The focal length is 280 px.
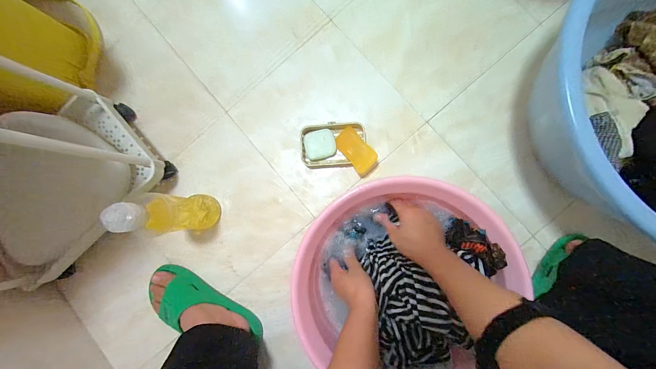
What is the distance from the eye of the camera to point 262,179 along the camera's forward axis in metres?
0.58

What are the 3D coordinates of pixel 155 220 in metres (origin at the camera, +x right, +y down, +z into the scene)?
(-0.279, 0.058, 0.450)

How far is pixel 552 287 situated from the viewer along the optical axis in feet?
1.53

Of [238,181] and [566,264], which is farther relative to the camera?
[238,181]

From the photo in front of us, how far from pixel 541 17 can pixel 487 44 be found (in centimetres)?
11.6

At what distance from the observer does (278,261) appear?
57.6 centimetres

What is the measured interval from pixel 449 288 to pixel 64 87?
2.310 ft

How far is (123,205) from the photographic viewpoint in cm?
37.4

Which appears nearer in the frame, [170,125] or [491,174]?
[491,174]

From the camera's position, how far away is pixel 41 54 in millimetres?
523

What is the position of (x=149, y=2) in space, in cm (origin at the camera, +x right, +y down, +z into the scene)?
(-40.1, -40.9, 62.3)

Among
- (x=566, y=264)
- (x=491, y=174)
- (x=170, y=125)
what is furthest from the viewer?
(x=170, y=125)

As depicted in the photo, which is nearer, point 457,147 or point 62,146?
point 62,146

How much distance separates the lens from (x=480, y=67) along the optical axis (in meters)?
0.54

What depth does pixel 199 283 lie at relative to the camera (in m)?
0.56

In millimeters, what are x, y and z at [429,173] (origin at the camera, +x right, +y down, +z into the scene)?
(204, -21, 555)

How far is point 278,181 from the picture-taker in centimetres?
57.9

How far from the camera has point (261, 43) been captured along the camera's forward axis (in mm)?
605

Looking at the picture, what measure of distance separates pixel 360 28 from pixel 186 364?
67.8 centimetres

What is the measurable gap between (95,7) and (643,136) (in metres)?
1.14

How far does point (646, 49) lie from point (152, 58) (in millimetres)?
919

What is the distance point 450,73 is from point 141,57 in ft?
2.20

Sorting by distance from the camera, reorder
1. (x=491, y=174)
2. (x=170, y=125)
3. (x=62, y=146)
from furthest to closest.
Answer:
(x=170, y=125), (x=491, y=174), (x=62, y=146)
